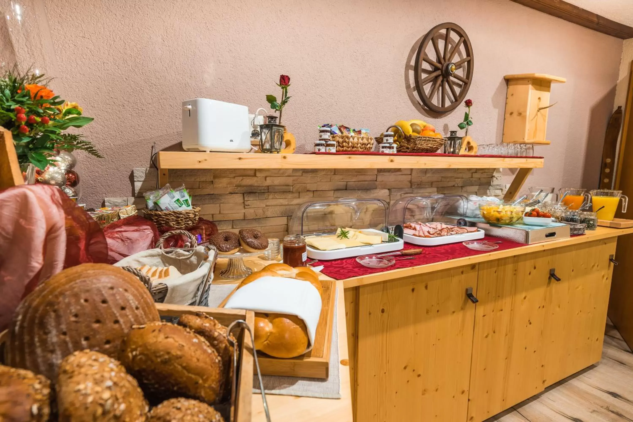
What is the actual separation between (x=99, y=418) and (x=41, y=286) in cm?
20

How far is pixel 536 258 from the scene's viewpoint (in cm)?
188

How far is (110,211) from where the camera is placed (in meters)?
1.29

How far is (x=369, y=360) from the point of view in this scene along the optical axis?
1.41m

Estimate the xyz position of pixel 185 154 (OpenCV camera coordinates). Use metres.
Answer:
(-0.48, -0.21, 1.25)

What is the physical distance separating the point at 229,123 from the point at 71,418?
1147mm

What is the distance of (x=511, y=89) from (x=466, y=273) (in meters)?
1.72

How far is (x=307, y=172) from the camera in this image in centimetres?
189

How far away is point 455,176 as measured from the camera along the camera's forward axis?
242 cm

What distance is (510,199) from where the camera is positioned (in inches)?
106

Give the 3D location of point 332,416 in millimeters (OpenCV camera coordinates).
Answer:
(28, 365, 609)

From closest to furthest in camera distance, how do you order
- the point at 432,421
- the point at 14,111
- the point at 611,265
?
the point at 14,111 < the point at 432,421 < the point at 611,265

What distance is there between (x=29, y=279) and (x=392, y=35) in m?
2.16

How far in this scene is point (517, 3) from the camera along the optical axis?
254 cm

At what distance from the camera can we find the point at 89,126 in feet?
4.71

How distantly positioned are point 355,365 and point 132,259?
0.95 metres

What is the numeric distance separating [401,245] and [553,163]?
2168mm

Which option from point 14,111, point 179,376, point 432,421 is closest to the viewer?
point 179,376

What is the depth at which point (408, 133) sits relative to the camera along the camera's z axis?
1915mm

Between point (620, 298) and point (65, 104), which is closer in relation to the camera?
point (65, 104)

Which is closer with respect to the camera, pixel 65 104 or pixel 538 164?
pixel 65 104

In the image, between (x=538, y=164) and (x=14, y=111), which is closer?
(x=14, y=111)

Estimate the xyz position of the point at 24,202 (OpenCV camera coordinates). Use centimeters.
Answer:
(-46, -1, 54)
